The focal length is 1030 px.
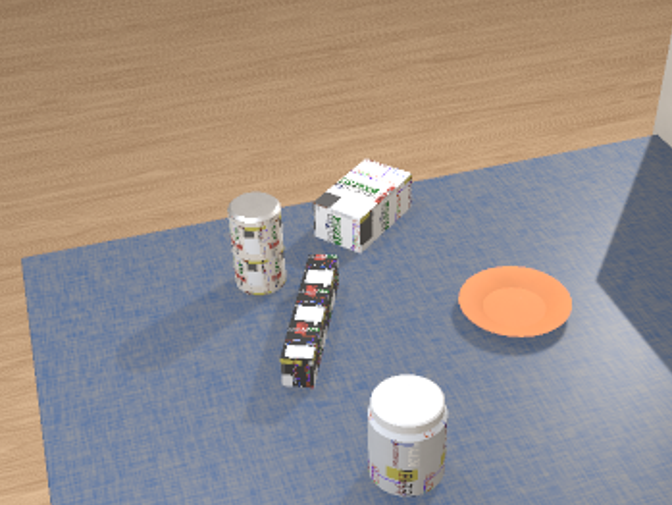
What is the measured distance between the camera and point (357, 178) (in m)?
1.45

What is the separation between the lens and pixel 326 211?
140.0 cm

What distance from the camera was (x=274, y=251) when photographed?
1.30 m

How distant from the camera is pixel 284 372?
118.6cm

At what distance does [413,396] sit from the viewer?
3.370ft

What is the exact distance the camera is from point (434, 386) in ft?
3.40

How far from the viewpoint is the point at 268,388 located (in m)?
1.20
